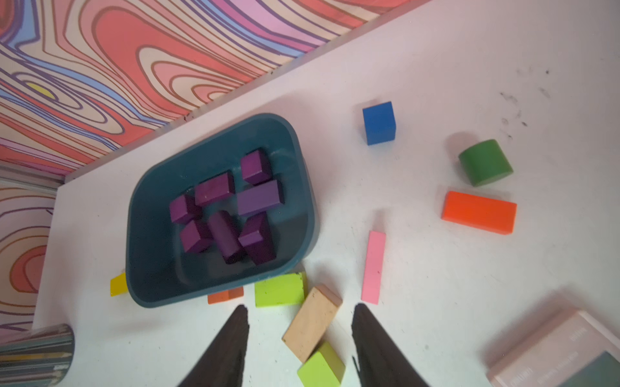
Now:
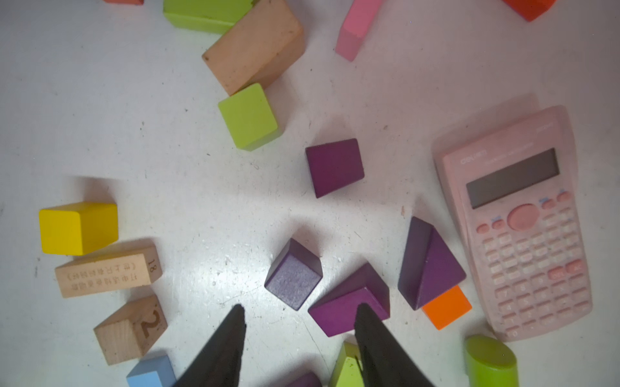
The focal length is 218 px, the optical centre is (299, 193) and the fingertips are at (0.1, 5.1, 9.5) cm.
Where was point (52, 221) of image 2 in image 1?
out of view
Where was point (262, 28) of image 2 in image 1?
[313, 314]
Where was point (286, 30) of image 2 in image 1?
[327, 311]
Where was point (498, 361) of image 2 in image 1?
out of view
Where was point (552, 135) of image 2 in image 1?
[593, 342]
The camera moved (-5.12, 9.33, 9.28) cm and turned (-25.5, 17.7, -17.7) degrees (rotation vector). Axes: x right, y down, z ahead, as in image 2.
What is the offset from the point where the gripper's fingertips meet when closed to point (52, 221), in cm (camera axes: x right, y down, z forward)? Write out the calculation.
Match in image 1: out of view, so can't triangulate
Depth by eye ≈ 15.3 cm
Right of the camera ≈ -17.4 cm
Down from the camera ≈ 1.8 cm
Offset = (right, down, depth) - fingertips = (-17.4, 1.8, 15.3) - (0.1, 5.1, 9.5) = (-17.5, -3.3, 5.8) cm
Is that point where the fingertips would close? no
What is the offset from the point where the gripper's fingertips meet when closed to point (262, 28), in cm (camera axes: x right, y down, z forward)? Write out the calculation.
Match in image 1: (313, 314)
Lens distortion: small, but non-square pixels can throw off triangulation
Depth by eye ≈ 13.4 cm
Right of the camera ≈ -2.3 cm
Down from the camera ≈ -9.5 cm
Offset = (right, down, depth) - fingertips = (-2.3, -9.5, 13.4) - (0.1, 5.1, 9.5) = (-2.4, -14.6, 3.9) cm
Is that point where the fingertips would close? no
